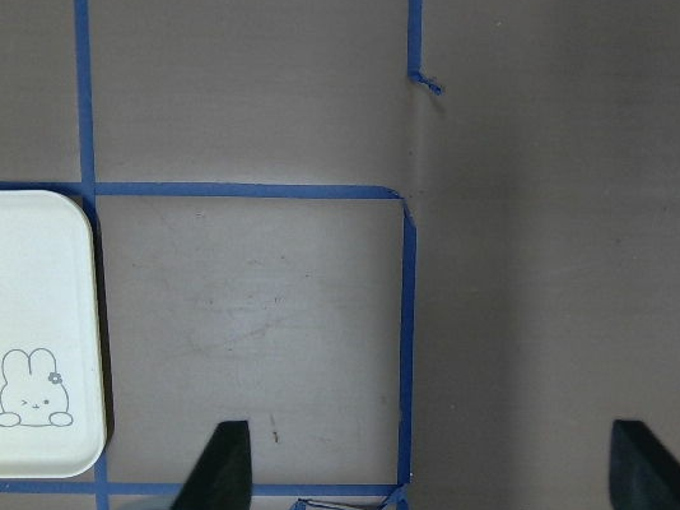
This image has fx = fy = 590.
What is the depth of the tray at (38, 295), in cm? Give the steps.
True size ≈ 22.7 cm
Edge pixels: (43, 190), (43, 477)
Size in pixels = 477 − 190 = 287 px
Depth = focal length × true size ÷ size in pixels = 590 × 22.7 ÷ 287 = 46.7 cm
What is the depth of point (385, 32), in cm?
42.8
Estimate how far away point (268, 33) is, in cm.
42.7
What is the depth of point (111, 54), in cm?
42.7
